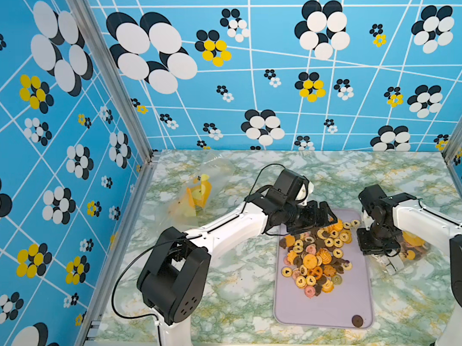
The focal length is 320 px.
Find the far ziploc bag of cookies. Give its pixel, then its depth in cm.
(207, 190), 102.6 cm
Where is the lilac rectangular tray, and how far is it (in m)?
(294, 308), 0.854 m
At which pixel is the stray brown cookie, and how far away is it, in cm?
(357, 320), 83.2 cm
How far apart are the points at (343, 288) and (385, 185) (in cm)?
42.7
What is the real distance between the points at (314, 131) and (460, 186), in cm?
58.6
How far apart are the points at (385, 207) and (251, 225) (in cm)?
31.3
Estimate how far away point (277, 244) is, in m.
0.972
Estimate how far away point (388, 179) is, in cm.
114.7
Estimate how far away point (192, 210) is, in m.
0.987
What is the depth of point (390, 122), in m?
1.161
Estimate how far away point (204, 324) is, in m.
0.836
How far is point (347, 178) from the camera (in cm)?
115.6
